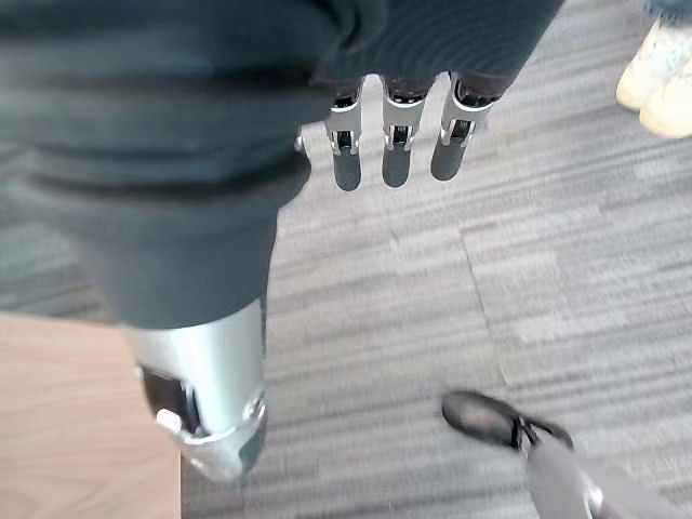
1. Quick check: how far is the surface at (x=169, y=323) from the surface at (x=495, y=406)? (Unit: centimetres) No need to be exact. Just the number.
53
2. For the surface at (x=212, y=415) and the surface at (x=495, y=406), which is farther from the camera?
surface at (x=495, y=406)
3. If you measured straight from the surface at (x=574, y=240) to the surface at (x=200, y=345) with a ruler, what would you get? (Unit: centimetres) No need to be exact. Just the number.
64
